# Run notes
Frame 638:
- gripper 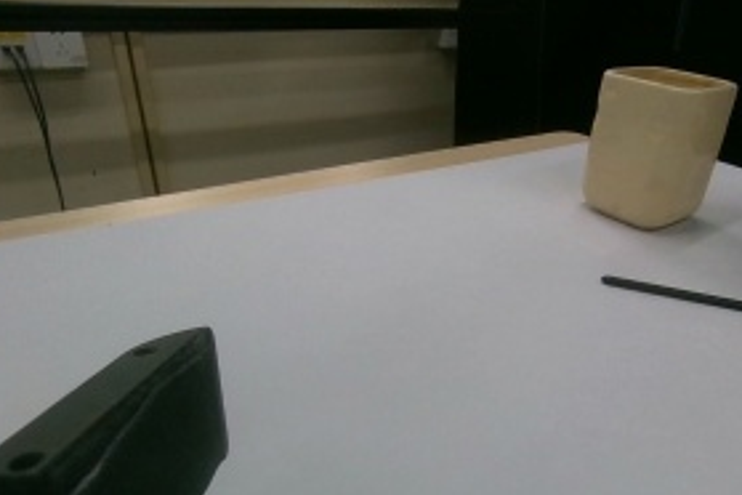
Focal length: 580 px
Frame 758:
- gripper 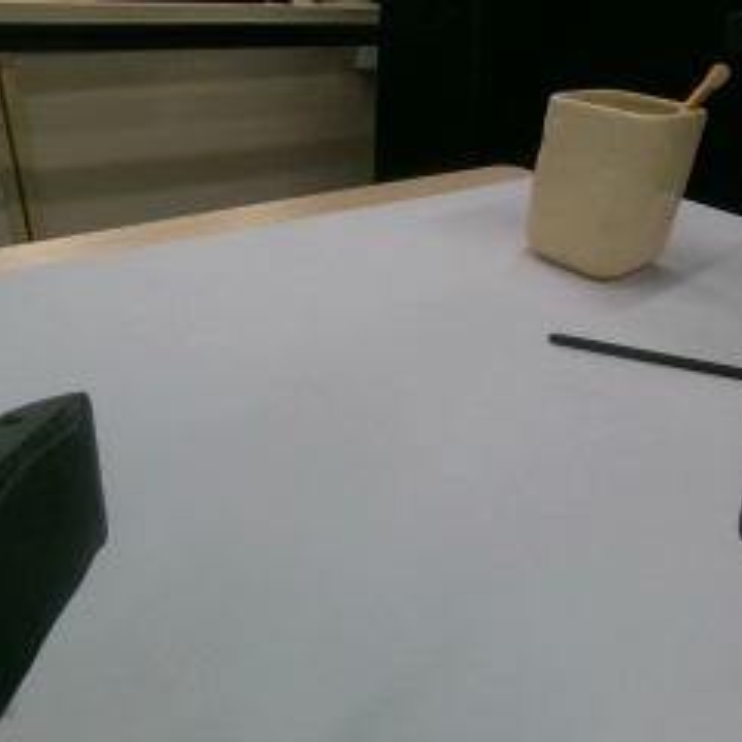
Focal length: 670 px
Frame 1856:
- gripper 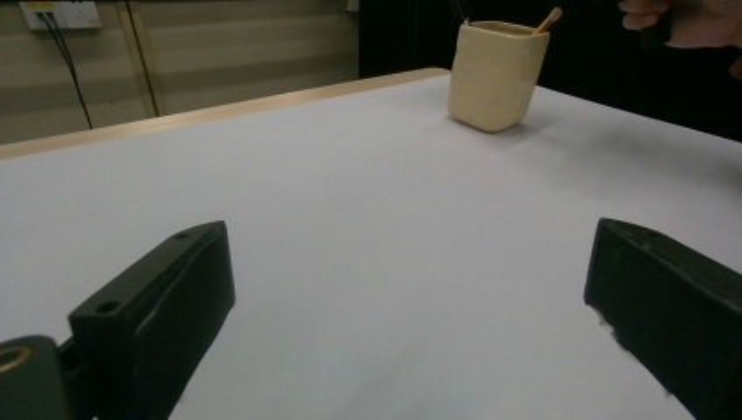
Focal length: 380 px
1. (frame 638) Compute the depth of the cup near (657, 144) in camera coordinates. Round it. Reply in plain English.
Looks like 17 in.
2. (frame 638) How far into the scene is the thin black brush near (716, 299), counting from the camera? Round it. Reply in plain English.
Maybe 15 in.
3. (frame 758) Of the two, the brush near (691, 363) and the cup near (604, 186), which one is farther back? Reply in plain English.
The farther one is the cup.
